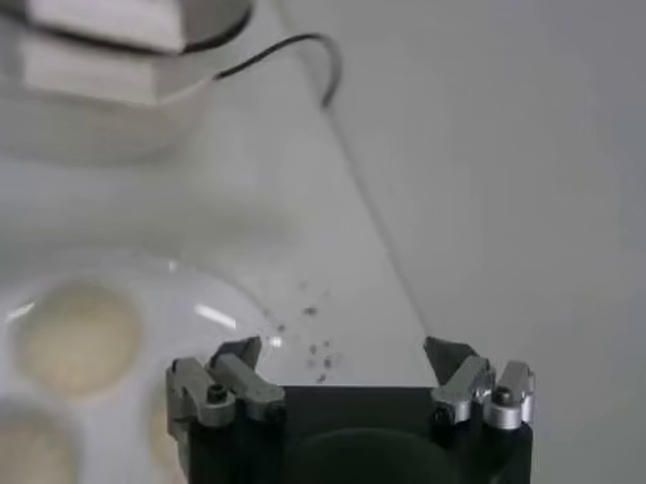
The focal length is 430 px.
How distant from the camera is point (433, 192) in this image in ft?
1.860

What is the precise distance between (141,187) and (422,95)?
375mm

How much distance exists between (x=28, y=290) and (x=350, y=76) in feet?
1.508

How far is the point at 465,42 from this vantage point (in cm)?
50.7

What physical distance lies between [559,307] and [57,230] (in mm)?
464

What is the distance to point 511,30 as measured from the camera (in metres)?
0.451

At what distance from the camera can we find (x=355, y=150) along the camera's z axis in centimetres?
54.2

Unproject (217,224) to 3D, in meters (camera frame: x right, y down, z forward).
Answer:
(-0.101, -0.017, 0.415)

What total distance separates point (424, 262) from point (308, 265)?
0.156 meters

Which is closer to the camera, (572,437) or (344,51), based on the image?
(572,437)

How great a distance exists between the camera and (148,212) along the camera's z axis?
38.9 centimetres

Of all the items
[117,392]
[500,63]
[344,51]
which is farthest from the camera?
[344,51]

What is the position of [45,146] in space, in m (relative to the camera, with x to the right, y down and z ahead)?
(-0.243, -0.083, 0.374)

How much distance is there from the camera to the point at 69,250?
1.121 ft

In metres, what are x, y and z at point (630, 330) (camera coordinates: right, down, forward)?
(0.266, 0.077, 0.368)

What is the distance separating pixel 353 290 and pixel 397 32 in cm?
36.9

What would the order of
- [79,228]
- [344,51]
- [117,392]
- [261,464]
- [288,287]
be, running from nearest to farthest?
[261,464], [117,392], [79,228], [288,287], [344,51]

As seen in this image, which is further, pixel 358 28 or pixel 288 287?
pixel 358 28

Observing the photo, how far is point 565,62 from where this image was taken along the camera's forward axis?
40.1 centimetres

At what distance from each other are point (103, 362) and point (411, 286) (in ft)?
1.054

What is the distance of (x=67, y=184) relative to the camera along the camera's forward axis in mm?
370

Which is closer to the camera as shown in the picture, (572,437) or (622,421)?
(622,421)

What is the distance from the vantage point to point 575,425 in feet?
1.379
